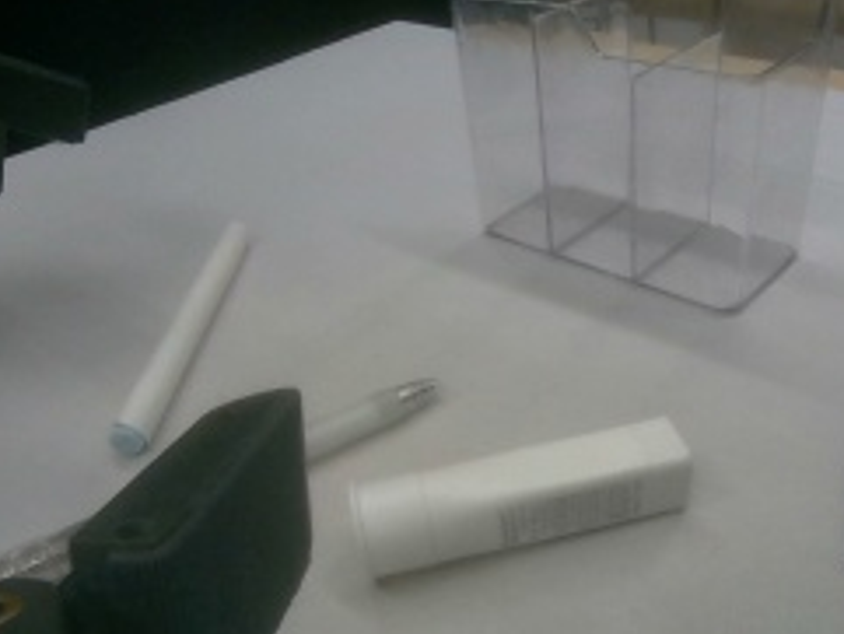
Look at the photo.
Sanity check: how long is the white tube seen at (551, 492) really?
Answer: In the real world, the longest dimension of the white tube seen at (551, 492) is about 85 millimeters.
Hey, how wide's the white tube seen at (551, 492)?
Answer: A grasp on the white tube seen at (551, 492) requires a jaw opening of about 23 millimeters.
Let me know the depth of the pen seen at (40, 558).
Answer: From the lens, the pen seen at (40, 558) is about 215 millimeters away.
